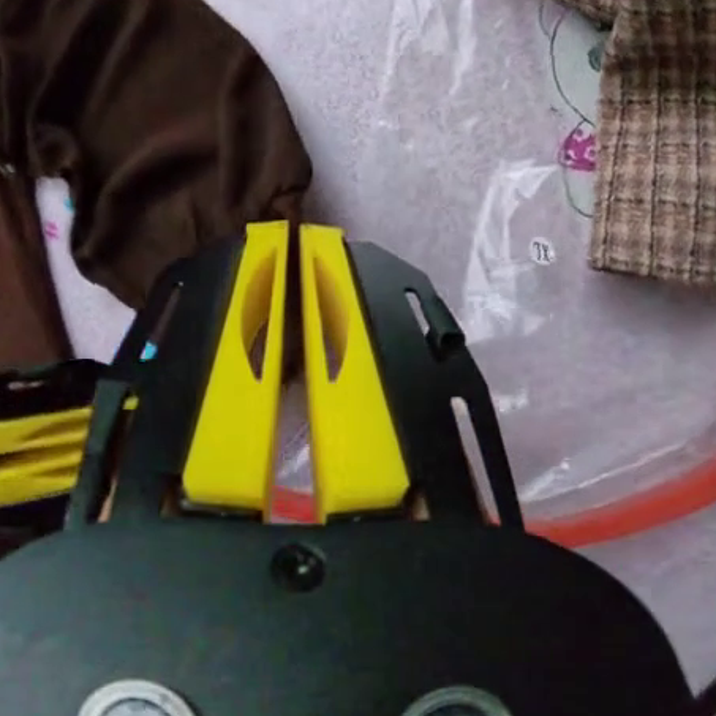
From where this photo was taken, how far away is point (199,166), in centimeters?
It's roughly 20.6 centimeters from the lens.
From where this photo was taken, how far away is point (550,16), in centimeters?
It's roughly 15.4 centimeters from the lens.
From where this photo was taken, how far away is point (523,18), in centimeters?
It's roughly 15.7 centimeters from the lens.
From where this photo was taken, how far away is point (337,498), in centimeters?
It's roughly 6.7 centimeters from the lens.
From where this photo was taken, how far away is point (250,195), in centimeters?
It's roughly 19.9 centimeters from the lens.
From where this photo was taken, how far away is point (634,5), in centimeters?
It's roughly 10.6 centimeters from the lens.
